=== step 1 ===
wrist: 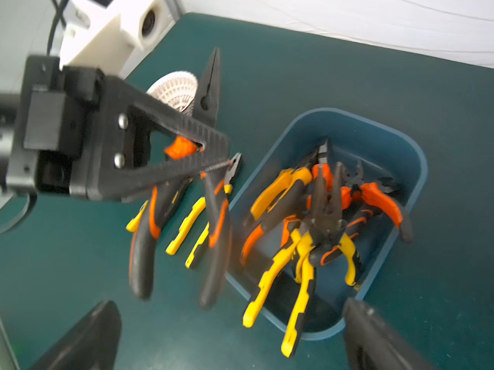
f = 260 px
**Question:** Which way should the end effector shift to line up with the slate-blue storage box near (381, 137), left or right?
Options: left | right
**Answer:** right

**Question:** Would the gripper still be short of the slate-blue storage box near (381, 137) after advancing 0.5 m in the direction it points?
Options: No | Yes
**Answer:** No

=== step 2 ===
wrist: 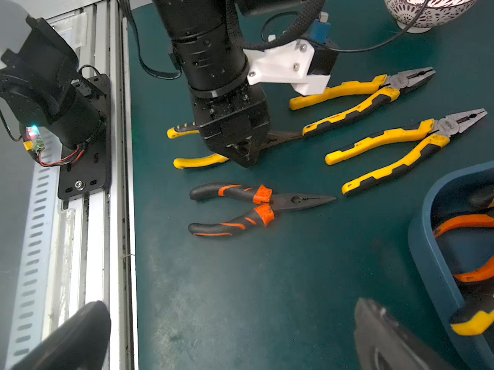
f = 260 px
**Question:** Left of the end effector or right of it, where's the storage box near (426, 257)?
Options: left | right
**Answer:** right

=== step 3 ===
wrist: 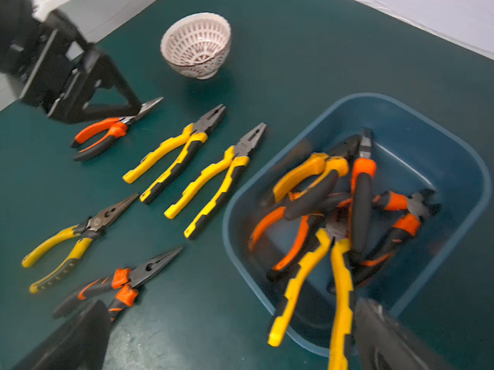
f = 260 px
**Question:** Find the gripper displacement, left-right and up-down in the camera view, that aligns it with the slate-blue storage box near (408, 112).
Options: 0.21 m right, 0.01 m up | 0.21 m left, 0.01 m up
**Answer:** 0.21 m right, 0.01 m up

